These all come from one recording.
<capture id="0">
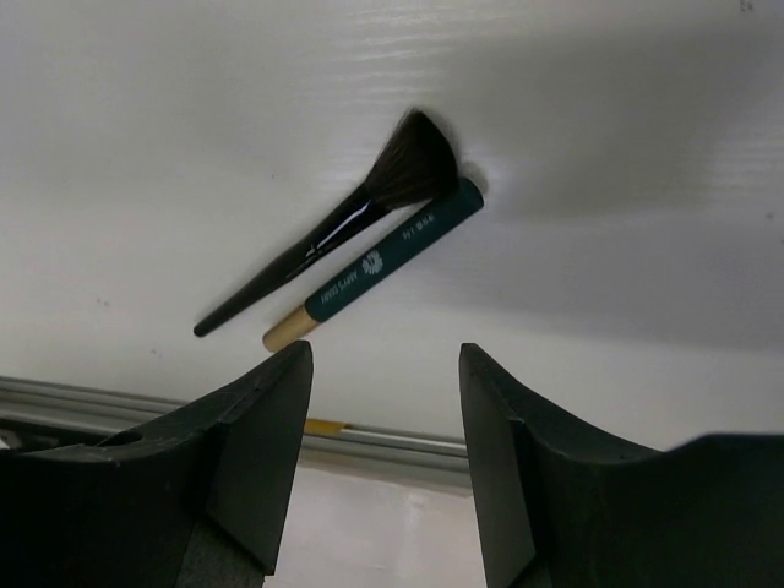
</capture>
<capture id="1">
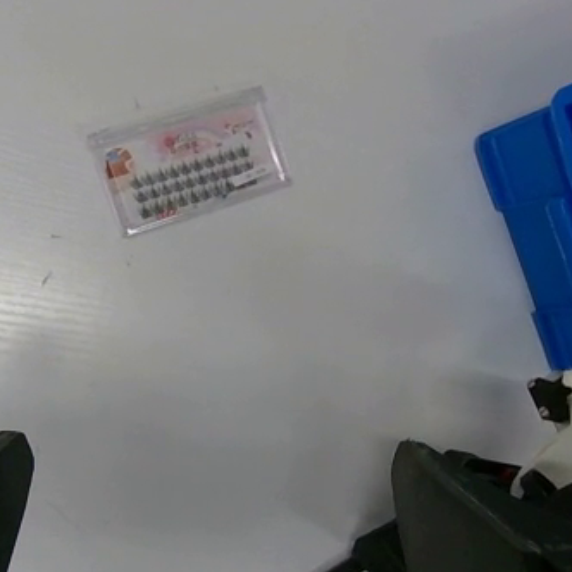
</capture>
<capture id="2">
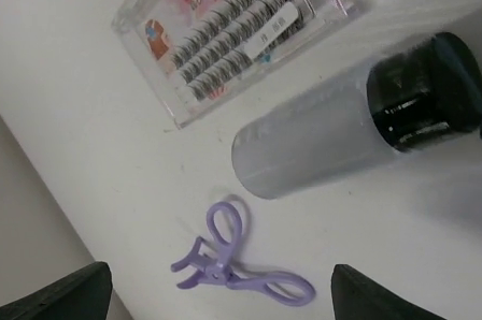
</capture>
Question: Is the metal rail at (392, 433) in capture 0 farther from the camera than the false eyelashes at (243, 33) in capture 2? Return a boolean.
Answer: true

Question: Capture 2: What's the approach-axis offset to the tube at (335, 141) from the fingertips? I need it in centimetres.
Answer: about 2.7 cm

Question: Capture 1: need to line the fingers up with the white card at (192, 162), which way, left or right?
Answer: left

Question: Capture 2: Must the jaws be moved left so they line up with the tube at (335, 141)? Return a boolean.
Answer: false

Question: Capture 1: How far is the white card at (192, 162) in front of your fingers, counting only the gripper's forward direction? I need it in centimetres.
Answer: about 29.2 cm

